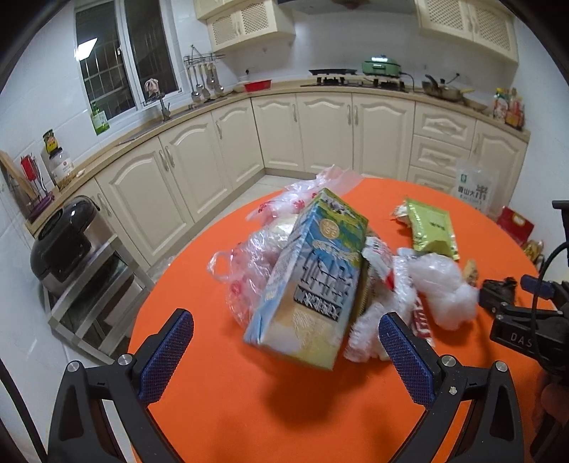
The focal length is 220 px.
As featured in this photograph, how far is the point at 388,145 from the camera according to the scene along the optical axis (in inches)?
49.69

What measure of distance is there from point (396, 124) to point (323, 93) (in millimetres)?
514

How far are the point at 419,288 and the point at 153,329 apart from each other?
1.319ft

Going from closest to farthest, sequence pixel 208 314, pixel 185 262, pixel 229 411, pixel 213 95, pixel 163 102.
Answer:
pixel 229 411, pixel 208 314, pixel 185 262, pixel 163 102, pixel 213 95

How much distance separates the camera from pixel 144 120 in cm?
127.2

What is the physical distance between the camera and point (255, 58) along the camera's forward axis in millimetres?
1618

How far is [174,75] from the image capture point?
1.335 m

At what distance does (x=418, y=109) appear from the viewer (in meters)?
0.977

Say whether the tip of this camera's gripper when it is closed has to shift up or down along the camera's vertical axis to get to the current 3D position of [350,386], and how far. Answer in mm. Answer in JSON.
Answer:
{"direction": "down", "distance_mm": 126}

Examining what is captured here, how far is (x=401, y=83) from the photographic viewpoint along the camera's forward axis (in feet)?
3.337

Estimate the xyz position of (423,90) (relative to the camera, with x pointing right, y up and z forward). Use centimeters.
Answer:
(95.0, 109.6, 105.7)

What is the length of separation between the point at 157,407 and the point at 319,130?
1.674 metres

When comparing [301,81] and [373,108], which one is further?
[301,81]

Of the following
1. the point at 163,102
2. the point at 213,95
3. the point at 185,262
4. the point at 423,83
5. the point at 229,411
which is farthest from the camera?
the point at 213,95

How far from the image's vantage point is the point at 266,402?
0.221 metres

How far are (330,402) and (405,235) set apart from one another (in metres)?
0.301

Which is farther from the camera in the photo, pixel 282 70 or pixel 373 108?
pixel 282 70

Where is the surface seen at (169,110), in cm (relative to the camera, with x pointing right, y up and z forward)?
(-96.8, 113.9, 142.8)

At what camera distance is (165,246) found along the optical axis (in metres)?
1.238

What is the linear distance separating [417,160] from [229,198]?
1366 millimetres

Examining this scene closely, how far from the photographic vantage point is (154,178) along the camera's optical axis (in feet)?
3.441

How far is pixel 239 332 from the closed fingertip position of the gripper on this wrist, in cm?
19.3

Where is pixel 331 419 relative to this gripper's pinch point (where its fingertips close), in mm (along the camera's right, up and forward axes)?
(51, -156, 65)

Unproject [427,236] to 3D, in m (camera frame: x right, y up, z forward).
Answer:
(0.222, 0.018, 0.305)

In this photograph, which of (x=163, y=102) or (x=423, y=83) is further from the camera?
(x=163, y=102)

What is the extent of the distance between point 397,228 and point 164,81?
2.065 meters

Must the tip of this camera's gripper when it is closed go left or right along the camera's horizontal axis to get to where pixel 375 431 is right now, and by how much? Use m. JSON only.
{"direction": "right", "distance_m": 0.099}
